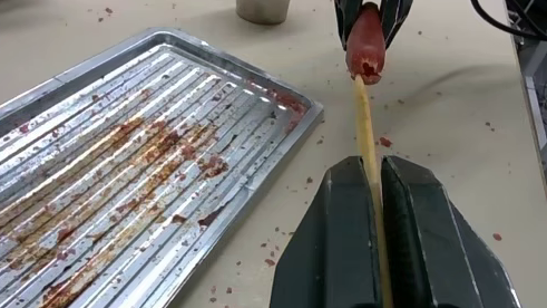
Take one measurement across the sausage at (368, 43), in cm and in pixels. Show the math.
Real span ≈ 1.6 cm
Opposite edges: (347, 43), (384, 43)
Apparent span = 384 - 347 = 37 px
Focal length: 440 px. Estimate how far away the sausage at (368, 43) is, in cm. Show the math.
Depth = focal length × real span / apparent span = 440 × 1.6 / 37 = 19.0 cm
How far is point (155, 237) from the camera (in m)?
0.20
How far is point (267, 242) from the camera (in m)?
0.21
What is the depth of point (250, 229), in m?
0.21
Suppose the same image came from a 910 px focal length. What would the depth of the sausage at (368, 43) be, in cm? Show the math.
Depth = focal length × real span / apparent span = 910 × 1.6 / 37 = 39.4 cm
